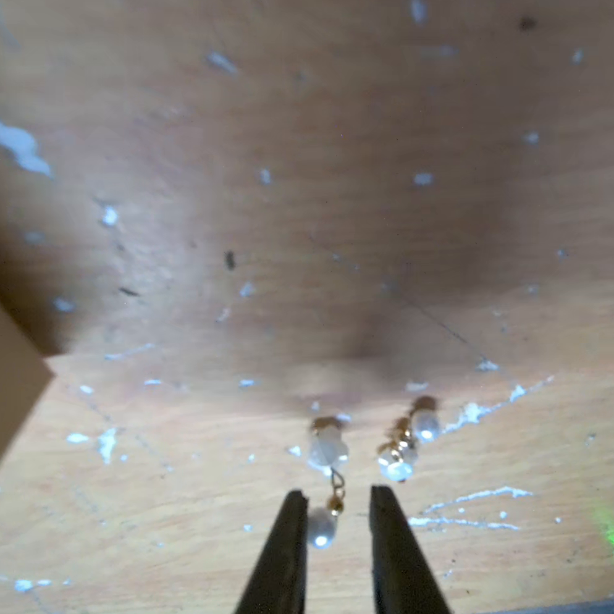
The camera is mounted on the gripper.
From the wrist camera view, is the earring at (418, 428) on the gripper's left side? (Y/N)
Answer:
N
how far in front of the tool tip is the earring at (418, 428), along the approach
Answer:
0.023 metres
